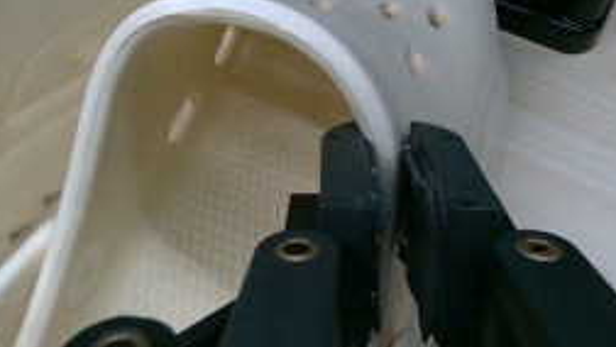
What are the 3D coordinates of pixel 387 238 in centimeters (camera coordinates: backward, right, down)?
(-9.2, 1.4, 1.1)

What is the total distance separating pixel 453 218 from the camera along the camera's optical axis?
75 millimetres

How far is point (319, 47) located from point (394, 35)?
0.143 feet

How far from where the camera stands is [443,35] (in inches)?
5.68

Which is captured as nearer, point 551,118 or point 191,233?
point 191,233

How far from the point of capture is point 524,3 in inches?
8.24

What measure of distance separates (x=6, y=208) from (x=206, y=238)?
0.066 meters

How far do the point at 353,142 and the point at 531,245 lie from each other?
36 millimetres

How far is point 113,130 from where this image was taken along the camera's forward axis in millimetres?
128

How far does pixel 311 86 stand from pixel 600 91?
0.116m

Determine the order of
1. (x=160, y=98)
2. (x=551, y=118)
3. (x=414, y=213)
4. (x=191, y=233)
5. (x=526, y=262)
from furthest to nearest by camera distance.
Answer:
(x=551, y=118) → (x=191, y=233) → (x=160, y=98) → (x=414, y=213) → (x=526, y=262)

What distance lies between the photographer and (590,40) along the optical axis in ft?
0.670

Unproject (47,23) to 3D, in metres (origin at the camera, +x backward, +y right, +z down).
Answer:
(-0.165, -0.080, -0.046)

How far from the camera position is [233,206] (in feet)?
0.598

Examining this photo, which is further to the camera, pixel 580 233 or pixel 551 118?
pixel 551 118

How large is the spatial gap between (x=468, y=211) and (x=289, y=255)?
26mm

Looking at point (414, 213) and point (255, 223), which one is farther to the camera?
point (255, 223)

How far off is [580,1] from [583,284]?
0.171m

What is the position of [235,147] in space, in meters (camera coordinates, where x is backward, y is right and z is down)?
(-0.186, -0.025, -0.009)

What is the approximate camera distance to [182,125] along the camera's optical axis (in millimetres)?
174

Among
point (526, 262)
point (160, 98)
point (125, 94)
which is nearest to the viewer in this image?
point (526, 262)

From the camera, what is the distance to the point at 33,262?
136 mm

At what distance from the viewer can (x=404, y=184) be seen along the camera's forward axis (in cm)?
9.5
